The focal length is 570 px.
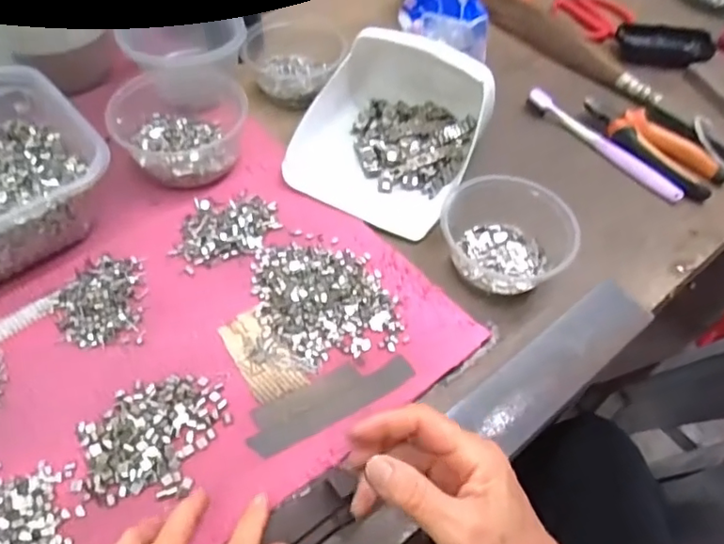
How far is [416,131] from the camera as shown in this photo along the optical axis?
54.9 cm

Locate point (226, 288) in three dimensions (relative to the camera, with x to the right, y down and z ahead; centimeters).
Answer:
(-10.7, 1.3, 45.1)

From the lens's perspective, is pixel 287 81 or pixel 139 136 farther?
pixel 287 81

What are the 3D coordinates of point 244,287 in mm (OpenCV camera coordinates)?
(-92, 12, 452)

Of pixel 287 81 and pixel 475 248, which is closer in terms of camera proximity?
pixel 475 248

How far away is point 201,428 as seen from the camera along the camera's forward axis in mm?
381

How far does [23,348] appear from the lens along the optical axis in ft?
1.341

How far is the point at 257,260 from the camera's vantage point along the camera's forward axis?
1.519 feet

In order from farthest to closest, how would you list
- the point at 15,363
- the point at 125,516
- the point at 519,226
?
the point at 519,226 > the point at 15,363 > the point at 125,516

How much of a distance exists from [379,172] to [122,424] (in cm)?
30.0

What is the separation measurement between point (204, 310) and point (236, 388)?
2.84 inches

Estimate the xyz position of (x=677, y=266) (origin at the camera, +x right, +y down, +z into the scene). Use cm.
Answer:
(27.5, -0.5, 49.9)

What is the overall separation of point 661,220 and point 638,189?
0.039 m

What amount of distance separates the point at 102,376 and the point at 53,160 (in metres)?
0.198

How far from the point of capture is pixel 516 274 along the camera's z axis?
0.469m

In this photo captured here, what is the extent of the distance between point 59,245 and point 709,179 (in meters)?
0.590

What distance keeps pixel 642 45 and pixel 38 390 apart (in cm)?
73.4

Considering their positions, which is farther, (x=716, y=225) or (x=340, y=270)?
(x=716, y=225)

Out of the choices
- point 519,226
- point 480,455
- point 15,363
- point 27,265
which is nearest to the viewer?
point 480,455

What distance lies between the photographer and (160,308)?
437 mm

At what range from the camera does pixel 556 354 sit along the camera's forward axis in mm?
441

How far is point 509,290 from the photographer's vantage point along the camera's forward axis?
0.456 meters

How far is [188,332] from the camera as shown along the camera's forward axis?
0.427 m
